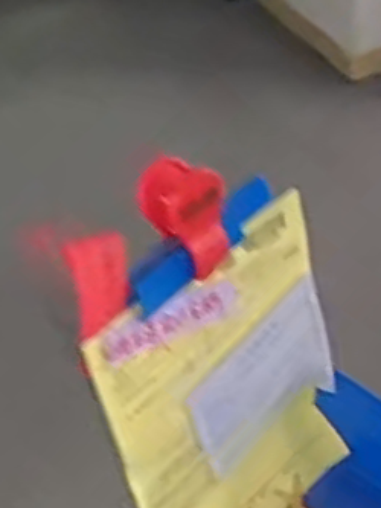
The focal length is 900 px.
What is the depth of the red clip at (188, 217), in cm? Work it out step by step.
Opposite edges: (196, 166), (196, 279)
True size ≈ 5.3 cm
Size in the image = 279 - 166 = 113 px
Distance from the camera = focal length * true size / size in the image = 900 * 5.3 / 113 = 42.2 cm
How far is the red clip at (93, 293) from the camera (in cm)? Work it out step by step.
Opposite edges: (74, 239), (95, 335)
True size ≈ 4.3 cm
Size in the image = sqrt((95 - 74)^2 + (335 - 239)^2) = 98 px
Distance from the camera = focal length * true size / size in the image = 900 * 4.3 / 98 = 39.5 cm
